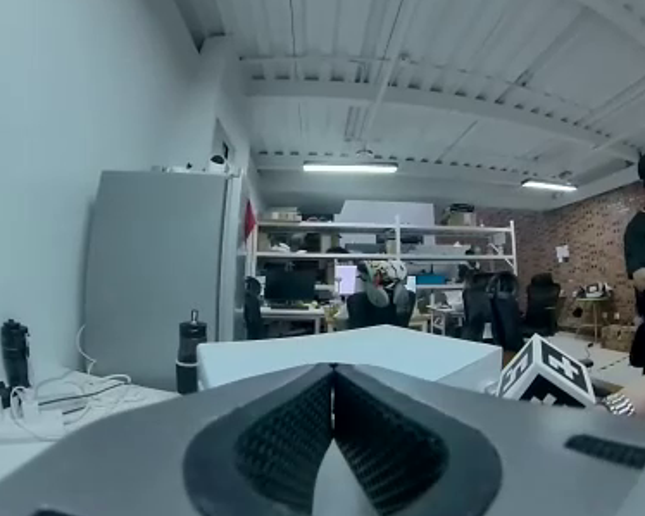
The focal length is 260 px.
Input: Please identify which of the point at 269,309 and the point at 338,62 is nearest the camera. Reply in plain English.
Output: Depth-wise, of the point at 269,309 and the point at 338,62, the nearer is the point at 338,62.
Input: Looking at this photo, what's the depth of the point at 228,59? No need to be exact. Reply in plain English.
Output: From the lens, the point at 228,59 is about 156 cm away.
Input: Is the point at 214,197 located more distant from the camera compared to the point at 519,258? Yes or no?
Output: No
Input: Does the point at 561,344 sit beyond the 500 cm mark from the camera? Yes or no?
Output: No
